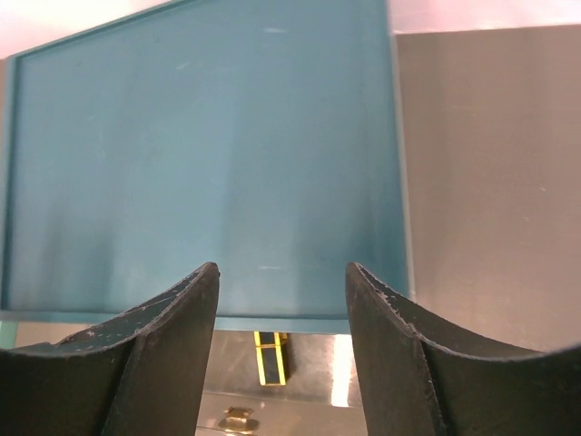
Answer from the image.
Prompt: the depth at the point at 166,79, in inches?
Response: 9.8 inches.

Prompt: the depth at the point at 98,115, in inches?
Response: 10.6 inches.

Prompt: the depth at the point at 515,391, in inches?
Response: 1.8 inches.

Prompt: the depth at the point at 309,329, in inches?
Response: 7.8 inches.

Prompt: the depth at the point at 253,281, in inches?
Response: 8.4 inches.

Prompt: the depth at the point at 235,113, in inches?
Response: 8.9 inches.

